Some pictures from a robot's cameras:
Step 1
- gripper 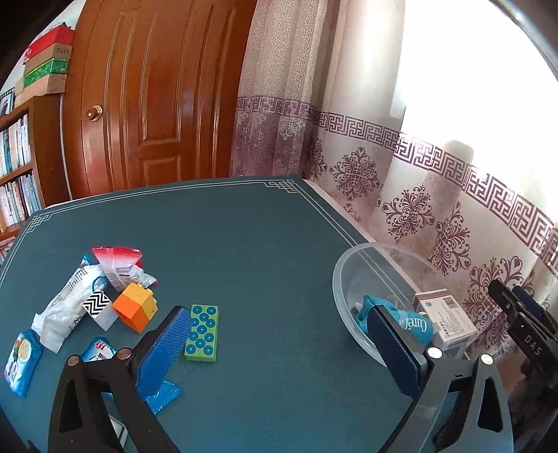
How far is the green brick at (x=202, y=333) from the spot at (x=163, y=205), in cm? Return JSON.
{"value_cm": 27}
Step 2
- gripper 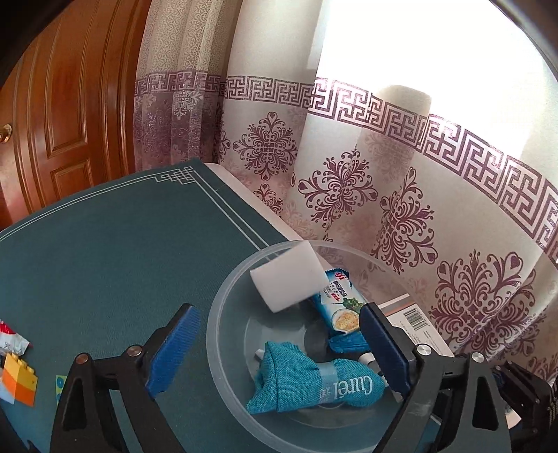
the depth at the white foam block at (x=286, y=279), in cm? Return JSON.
{"value_cm": 18}
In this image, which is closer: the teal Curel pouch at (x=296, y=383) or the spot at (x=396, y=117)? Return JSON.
{"value": "teal Curel pouch at (x=296, y=383)"}
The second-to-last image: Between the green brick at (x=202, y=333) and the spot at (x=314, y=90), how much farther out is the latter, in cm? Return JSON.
{"value_cm": 27}
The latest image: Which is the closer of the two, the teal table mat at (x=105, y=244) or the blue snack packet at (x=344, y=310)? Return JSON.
{"value": "blue snack packet"}
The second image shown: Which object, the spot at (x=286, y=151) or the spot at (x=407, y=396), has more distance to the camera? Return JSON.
{"value": "spot at (x=286, y=151)"}
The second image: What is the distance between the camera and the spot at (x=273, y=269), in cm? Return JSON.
{"value_cm": 18}
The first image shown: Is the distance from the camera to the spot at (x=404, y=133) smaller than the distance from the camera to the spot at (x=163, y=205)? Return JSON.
{"value": true}
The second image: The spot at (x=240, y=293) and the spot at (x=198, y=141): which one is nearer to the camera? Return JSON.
{"value": "spot at (x=240, y=293)"}
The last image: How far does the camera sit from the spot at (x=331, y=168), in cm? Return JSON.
{"value_cm": 24}
